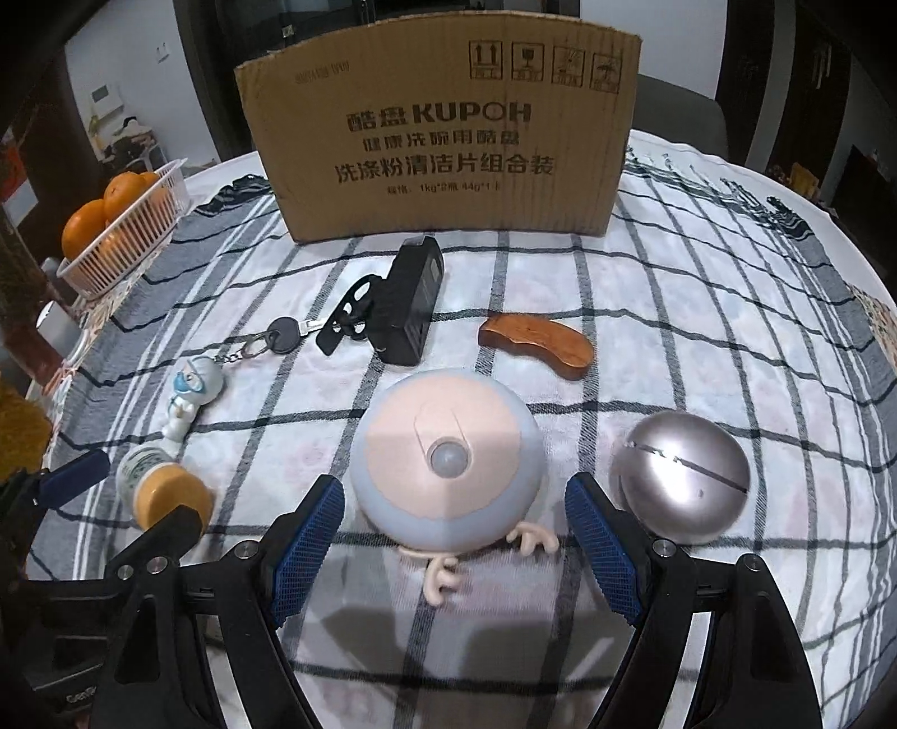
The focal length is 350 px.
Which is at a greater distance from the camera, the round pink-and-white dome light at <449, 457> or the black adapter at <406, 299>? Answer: the black adapter
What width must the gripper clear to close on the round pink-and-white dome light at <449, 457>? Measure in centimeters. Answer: approximately 6.7cm
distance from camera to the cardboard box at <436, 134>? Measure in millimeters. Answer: approximately 158mm
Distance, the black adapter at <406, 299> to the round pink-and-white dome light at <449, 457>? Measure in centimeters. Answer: approximately 8.0cm
